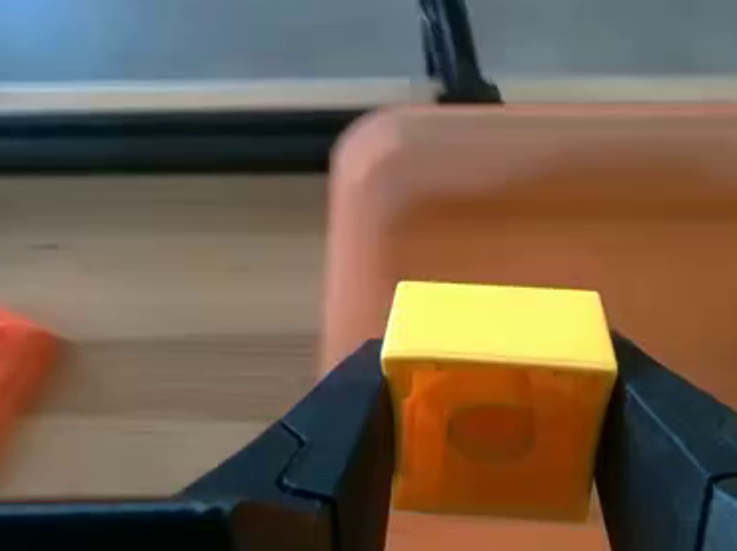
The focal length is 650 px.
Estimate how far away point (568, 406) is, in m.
0.08
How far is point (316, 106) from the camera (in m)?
0.26
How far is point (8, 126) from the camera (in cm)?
27.3
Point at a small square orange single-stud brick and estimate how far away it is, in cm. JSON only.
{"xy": [500, 368], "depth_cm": 8.2}
